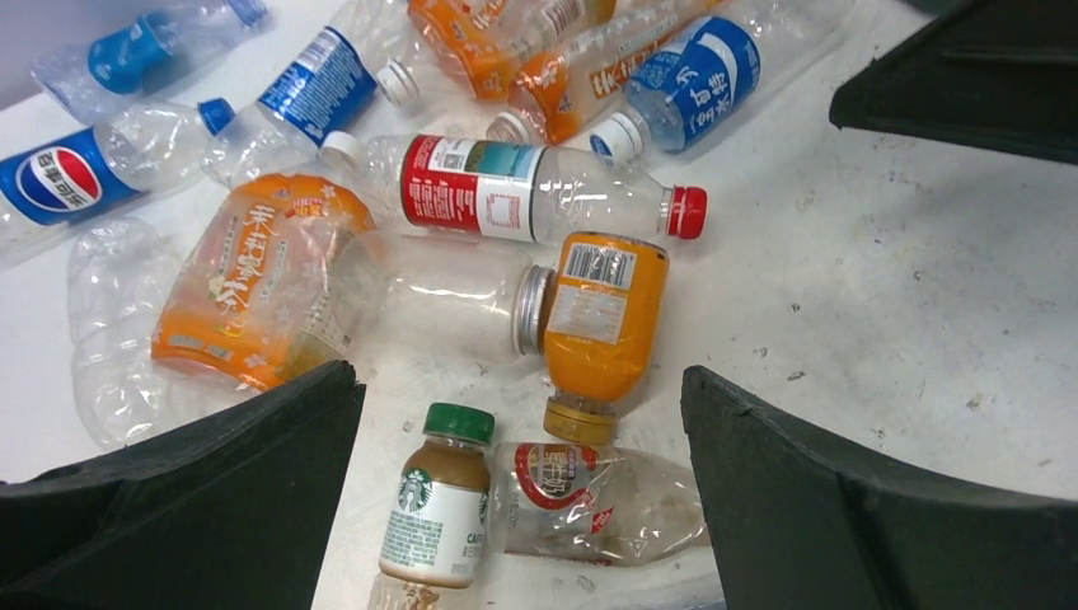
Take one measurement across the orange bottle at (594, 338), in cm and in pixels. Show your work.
Physical span ≈ 5.8 cm
Edges: (546, 328), (651, 350)
Span in the image = √((651 - 546)² + (350 - 328)²) = 107 px
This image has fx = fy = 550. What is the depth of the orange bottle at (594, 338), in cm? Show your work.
Distance from the camera = focal length · physical span / span in the image = 550 · 5.8 / 107 = 29.8 cm
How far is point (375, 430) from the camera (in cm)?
35.9
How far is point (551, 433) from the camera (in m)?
0.341
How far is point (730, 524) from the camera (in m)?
0.112
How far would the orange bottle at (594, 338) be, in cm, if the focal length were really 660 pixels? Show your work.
Distance from the camera = focal length · physical span / span in the image = 660 · 5.8 / 107 = 35.8 cm
